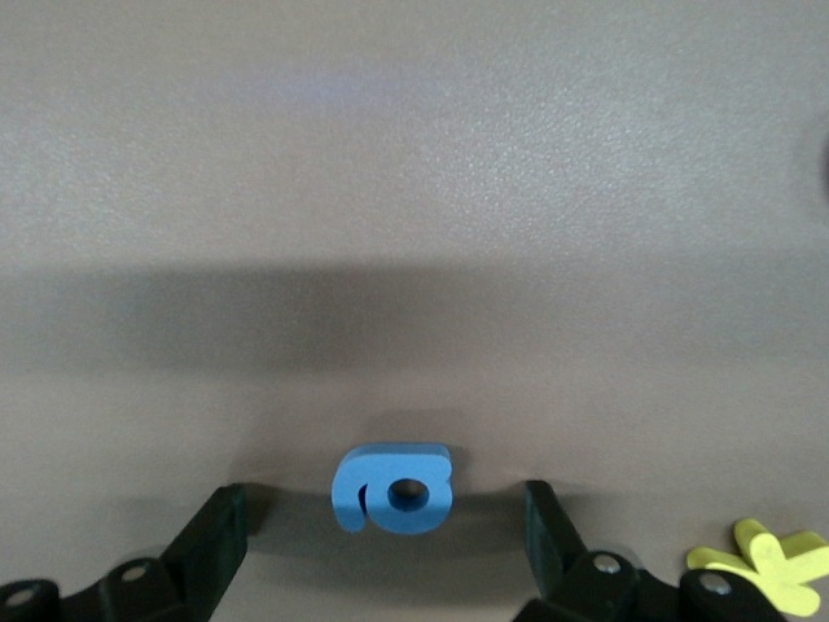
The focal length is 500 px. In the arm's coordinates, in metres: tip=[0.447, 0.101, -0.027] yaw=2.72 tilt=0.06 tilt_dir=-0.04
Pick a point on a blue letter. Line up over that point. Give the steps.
Blue letter: at (393, 490)
Where the gripper would land: (384, 495)
Gap right in the picture ~ 0.005 m
Gap up in the picture ~ 0.015 m
Picture right, in the arm's axes = (cos(yaw), sin(yaw)) = (cos(2.72), sin(2.72)) = (-0.912, 0.409)
Picture up, in the arm's axes = (-sin(yaw), cos(yaw)) = (-0.409, -0.912)
Move = gap right * picture right + gap up * picture up = 0.005 * (-0.912, 0.409) + 0.015 * (-0.409, -0.912) = (-0.011, -0.012) m
Target = tip + move = (0.447, 0.101) + (-0.011, -0.012) = (0.436, 0.089) m
Length of the move = sqrt((-0.011)**2 + (-0.012)**2) = 0.016 m
Already lined up (within 0.02 m)? 0.016 < 0.02, so yes
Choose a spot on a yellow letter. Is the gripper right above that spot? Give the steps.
Yellow letter: at (764, 563)
Where the gripper would land: (384, 495)
Gap right in the picture ~ 0.103 m
Gap up in the picture ~ -0.002 m
Picture right, in the arm's axes = (cos(yaw), sin(yaw)) = (cos(2.72), sin(2.72)) = (-0.912, 0.409)
Picture up, in the arm's axes = (-sin(yaw), cos(yaw)) = (-0.409, -0.912)
Move = gap right * picture right + gap up * picture up = 0.103 * (-0.912, 0.409) + (-0.002) * (-0.409, -0.912) = (-0.093, 0.044) m
Target = tip + move = (0.447, 0.101) + (-0.093, 0.044) = (0.354, 0.145) m
Length of the move = sqrt((-0.093)**2 + 0.044**2) = 0.103 m
Lined up (within 0.02 m)? 0.103 >= 0.02, so no
